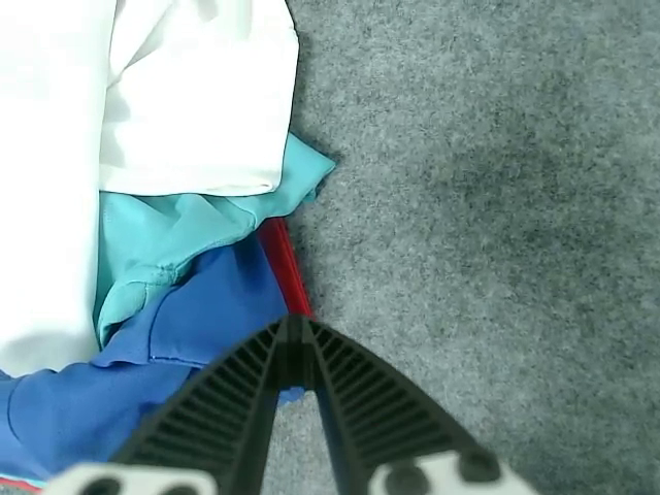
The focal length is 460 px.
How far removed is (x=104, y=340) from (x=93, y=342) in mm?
18

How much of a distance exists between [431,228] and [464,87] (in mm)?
78

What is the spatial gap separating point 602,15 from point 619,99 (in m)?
0.045

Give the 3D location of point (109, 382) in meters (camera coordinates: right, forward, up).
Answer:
(-0.088, 0.189, -0.054)

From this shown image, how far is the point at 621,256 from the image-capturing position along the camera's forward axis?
0.238 meters

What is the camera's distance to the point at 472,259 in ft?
0.815

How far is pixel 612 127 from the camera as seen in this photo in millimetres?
241

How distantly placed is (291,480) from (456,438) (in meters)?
0.203

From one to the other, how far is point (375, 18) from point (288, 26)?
49mm

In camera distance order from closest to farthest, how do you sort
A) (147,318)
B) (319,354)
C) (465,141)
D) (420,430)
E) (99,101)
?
(420,430), (319,354), (147,318), (99,101), (465,141)

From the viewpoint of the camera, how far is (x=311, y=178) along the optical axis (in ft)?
0.789

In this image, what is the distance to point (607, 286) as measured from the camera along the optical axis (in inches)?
9.40

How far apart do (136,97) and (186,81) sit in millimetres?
26

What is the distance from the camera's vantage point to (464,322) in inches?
9.76

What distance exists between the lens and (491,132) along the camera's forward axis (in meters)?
0.249

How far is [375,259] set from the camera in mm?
256

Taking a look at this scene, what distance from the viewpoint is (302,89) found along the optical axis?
26.4cm

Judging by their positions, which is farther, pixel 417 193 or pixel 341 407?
pixel 417 193

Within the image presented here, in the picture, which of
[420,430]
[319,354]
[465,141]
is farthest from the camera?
[465,141]

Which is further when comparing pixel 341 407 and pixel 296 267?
pixel 296 267

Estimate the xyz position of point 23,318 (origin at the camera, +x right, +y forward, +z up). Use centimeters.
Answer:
(-15.9, 24.3, -3.6)

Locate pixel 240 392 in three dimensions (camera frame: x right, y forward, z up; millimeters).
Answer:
(-19, 101, -31)

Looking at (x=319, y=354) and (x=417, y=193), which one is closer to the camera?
(x=319, y=354)
